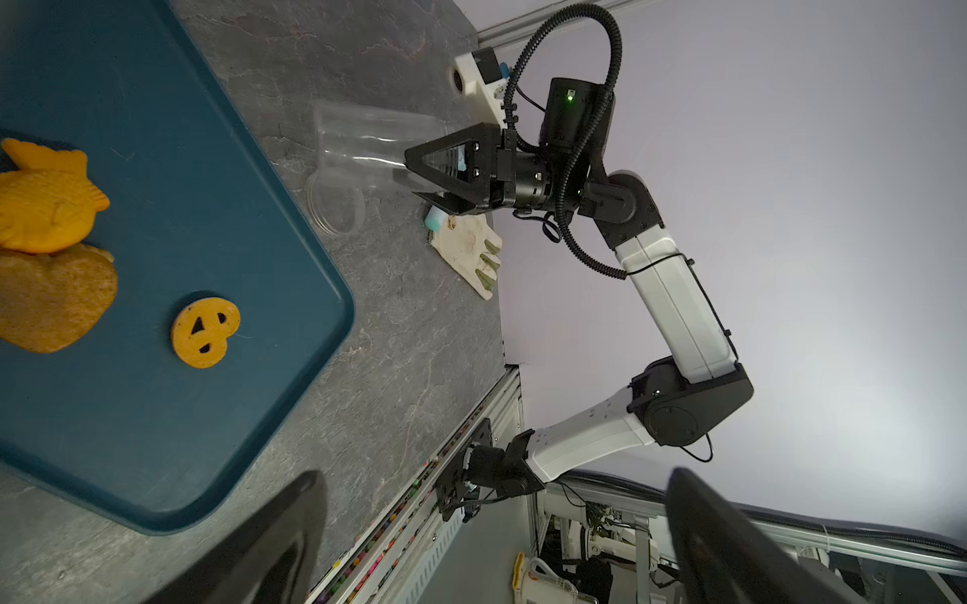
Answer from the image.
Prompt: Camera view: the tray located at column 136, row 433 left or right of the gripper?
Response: left

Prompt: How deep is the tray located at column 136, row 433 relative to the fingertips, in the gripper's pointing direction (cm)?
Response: 9.0

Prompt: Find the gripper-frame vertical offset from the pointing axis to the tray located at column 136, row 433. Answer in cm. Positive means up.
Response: -7.7

